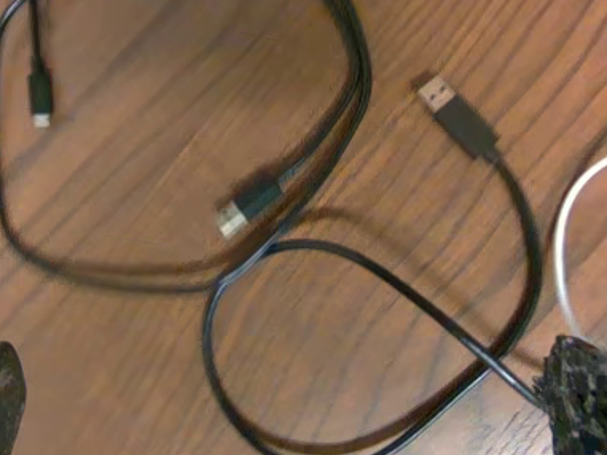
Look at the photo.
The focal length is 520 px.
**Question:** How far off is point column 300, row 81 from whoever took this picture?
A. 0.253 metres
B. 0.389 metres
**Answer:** A

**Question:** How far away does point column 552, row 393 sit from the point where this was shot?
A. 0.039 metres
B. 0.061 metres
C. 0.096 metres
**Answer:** C

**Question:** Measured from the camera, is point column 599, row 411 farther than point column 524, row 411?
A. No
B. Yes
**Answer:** A

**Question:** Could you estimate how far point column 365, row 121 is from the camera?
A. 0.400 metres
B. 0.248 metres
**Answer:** B

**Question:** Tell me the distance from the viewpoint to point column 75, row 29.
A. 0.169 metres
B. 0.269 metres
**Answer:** B

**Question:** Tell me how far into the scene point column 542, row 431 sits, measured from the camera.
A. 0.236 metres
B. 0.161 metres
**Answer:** A

